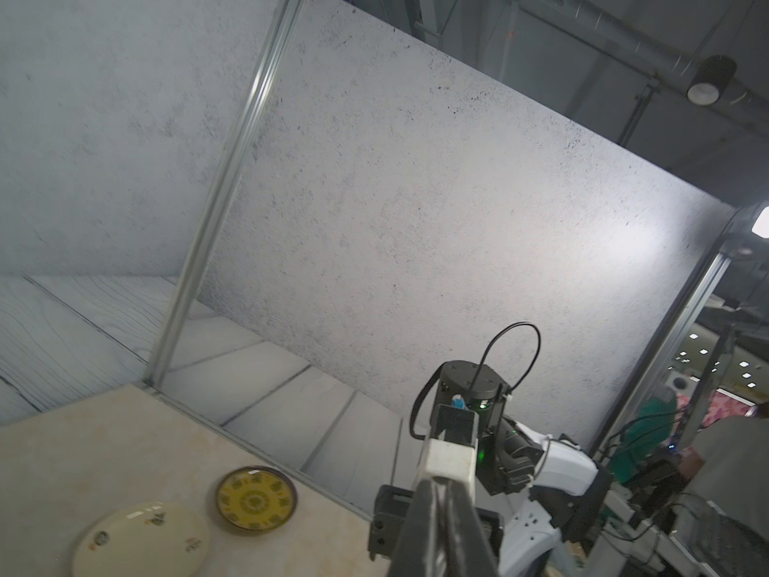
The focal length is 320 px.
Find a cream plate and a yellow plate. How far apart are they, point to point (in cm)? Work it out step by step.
Cream plate: pixel (149, 539), depth ≈ 48.5 cm
Yellow plate: pixel (254, 495), depth ≈ 62.8 cm
Offset in the image plane ≈ 8.4 cm
Depth offset = 62.8 − 48.5 = 14.3 cm
Total distance = √(offset in the image plane² + depth offset²) = √(8.4² + 14.3²) = 16.6 cm
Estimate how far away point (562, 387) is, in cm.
73.3
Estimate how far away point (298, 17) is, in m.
0.70
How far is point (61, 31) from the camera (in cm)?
41.3
